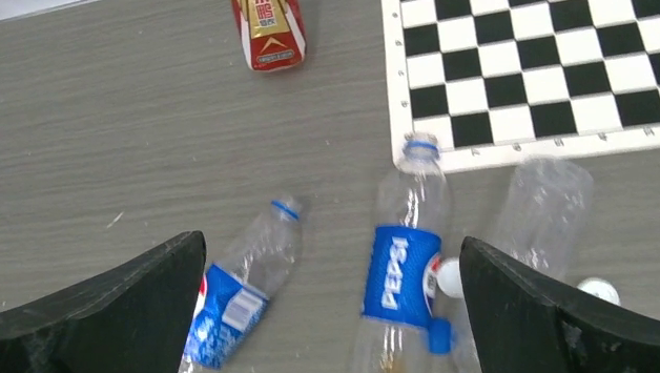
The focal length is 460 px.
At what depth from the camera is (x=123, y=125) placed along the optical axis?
1.784 feet

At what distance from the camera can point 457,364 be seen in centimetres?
36.4

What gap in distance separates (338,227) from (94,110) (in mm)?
351

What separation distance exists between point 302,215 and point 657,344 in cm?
39.5

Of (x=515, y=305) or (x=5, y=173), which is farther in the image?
(x=5, y=173)

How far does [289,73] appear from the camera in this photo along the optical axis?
1.660 feet

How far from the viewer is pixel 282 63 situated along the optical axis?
48.3 cm

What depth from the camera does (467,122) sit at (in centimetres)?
43.4

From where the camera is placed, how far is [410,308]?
34.1 centimetres

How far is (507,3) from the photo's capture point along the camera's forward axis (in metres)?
0.46

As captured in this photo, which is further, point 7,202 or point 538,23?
point 7,202

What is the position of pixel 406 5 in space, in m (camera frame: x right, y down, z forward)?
(0.083, -0.196, 0.494)

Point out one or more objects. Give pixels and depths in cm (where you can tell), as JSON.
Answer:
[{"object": "blue cap", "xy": [437, 336], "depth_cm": 36.9}, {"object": "white cap", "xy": [451, 277]}, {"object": "clear bottle", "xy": [541, 205]}]

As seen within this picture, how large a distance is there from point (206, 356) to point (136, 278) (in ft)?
1.01

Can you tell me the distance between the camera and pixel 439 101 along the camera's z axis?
17.65 inches

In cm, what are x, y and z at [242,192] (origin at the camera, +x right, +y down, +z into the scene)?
(-9.1, 0.7, 47.4)

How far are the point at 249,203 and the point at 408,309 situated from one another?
0.20 meters

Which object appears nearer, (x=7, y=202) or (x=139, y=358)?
(x=139, y=358)
